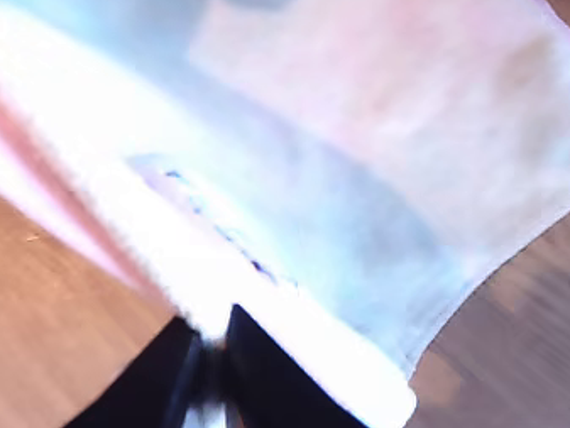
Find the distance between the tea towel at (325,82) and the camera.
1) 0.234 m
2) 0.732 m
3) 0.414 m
3) 0.414 m
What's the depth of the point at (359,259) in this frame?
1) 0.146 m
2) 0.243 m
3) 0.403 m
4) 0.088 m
3) 0.403 m
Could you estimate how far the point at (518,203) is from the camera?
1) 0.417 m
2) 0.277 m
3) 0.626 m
1) 0.417 m
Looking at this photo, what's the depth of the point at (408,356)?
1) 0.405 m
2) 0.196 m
1) 0.405 m
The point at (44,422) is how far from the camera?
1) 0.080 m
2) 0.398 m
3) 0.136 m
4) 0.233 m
2) 0.398 m
